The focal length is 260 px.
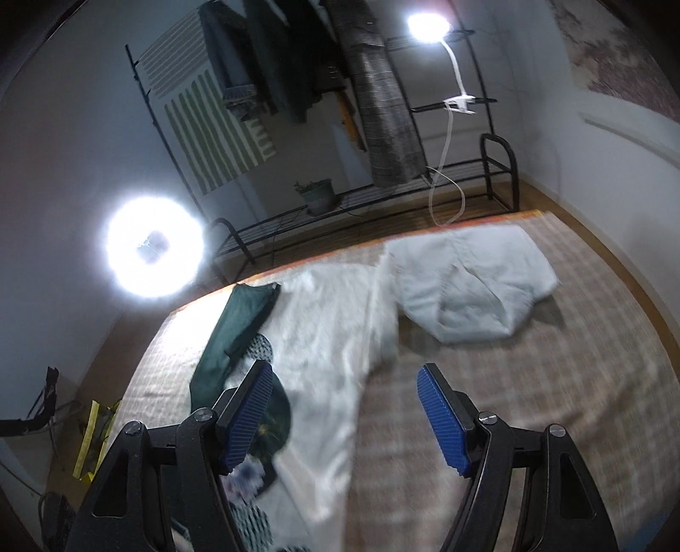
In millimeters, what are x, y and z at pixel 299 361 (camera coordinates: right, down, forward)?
(-65, 103, 389)

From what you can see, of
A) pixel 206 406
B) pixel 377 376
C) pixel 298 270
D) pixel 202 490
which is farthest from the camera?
pixel 298 270

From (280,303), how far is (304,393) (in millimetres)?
234

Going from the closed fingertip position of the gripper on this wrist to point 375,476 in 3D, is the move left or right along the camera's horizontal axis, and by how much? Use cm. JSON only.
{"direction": "right", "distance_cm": 3.3}

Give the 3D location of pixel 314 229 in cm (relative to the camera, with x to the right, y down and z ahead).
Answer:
(-16.2, -37.0, 148.3)

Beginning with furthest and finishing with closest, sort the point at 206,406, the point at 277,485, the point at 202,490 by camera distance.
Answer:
the point at 206,406, the point at 277,485, the point at 202,490

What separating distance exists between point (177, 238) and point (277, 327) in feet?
1.484

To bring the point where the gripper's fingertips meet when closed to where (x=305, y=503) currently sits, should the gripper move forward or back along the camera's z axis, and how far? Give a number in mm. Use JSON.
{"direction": "forward", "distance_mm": 69}

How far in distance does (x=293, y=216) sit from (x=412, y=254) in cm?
91.6

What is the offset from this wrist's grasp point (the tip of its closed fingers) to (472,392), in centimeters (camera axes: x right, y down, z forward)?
(14.7, 7.7, 12.7)

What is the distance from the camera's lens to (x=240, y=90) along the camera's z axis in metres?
0.580

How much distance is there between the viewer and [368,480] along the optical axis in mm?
223

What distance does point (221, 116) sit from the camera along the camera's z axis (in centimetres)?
81.3

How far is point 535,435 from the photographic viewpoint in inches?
2.41

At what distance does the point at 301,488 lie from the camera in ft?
0.720

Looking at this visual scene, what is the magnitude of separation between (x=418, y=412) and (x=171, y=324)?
748 millimetres

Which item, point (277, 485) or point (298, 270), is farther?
point (298, 270)

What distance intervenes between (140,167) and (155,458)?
159.4cm

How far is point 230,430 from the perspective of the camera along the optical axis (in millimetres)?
67

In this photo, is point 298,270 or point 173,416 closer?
point 173,416

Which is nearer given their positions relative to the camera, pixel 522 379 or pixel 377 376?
pixel 522 379

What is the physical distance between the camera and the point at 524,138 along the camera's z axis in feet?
3.387

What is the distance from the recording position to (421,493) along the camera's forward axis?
19.2 cm

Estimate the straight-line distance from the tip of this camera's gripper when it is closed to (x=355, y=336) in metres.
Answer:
0.260

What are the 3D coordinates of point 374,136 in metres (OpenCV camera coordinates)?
(0.098, -0.488, 0.705)

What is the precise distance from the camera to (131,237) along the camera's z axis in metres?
0.539

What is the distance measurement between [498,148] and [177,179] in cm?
167.3
